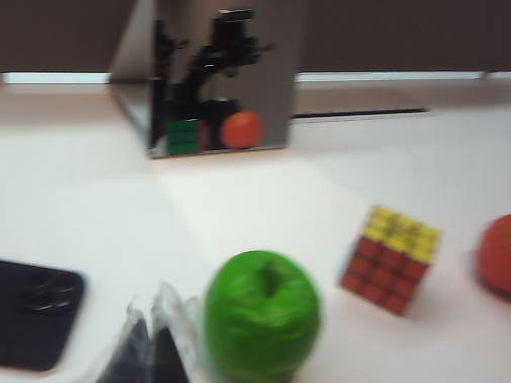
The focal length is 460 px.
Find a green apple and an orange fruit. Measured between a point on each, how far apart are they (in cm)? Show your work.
Green apple: at (261, 306), depth ~ 27.9 cm
Orange fruit: at (241, 131), depth ~ 57.4 cm
Gap in the image plane ~ 12.2 cm
Depth gap = 57.4 - 27.9 = 29.5 cm
Total distance = sqrt(gap in the image plane**2 + depth gap**2) = sqrt(12.2**2 + 29.5**2) = 31.9 cm
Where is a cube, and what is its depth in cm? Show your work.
Position in the image: (394, 251)
Edge pixels: (371, 302), (410, 219)
Apparent span = sqrt((410 - 371)**2 + (302 - 219)**2) = 92 px
Real span ~ 7.8 cm
Depth = focal length * real span / apparent span = 460 * 7.8 / 92 = 39.0 cm
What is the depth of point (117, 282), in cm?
36.6
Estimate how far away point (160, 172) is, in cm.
51.3
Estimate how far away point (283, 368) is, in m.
0.281
